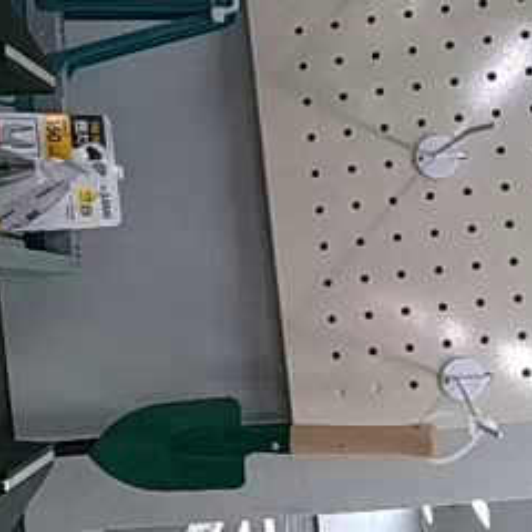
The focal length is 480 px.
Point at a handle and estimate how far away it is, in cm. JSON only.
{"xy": [408, 440], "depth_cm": 28.8}
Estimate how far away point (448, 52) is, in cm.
37.2
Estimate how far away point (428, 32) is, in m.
0.374
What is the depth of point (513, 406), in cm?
37.1
